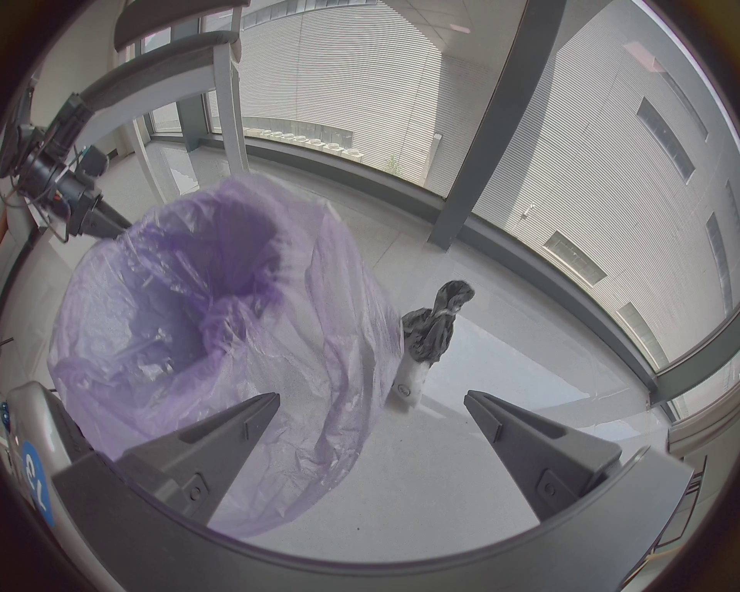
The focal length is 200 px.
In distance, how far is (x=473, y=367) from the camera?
34.8 cm

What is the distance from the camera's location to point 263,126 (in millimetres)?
645

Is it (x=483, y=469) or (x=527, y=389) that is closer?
(x=483, y=469)

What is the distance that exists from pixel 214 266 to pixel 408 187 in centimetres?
56.6

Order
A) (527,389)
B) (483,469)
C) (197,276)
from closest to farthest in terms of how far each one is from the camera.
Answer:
(197,276), (483,469), (527,389)

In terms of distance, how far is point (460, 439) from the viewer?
0.904ft

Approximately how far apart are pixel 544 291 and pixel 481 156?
45.1 cm

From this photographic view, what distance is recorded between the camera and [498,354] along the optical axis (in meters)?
0.37

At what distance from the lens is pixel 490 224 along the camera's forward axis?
54.7 centimetres

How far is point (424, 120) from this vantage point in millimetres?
417

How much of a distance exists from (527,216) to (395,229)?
1.299ft

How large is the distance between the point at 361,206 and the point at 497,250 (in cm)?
41.9

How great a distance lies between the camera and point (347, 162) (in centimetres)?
60.9

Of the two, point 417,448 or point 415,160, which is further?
point 415,160

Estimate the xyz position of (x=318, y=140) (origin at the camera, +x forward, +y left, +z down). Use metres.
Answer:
(0.615, 0.186, -0.587)

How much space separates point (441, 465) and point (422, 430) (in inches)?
2.62

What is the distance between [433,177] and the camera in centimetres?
52.7

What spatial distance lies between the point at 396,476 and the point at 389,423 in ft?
0.27

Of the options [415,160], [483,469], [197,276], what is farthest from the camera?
[415,160]

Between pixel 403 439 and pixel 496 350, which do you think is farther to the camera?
pixel 496 350

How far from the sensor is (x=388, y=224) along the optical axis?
518 millimetres

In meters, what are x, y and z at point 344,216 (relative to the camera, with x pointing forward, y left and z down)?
(0.526, 0.067, -0.226)

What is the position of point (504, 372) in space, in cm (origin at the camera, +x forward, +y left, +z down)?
(34.8, -27.7, 15.0)
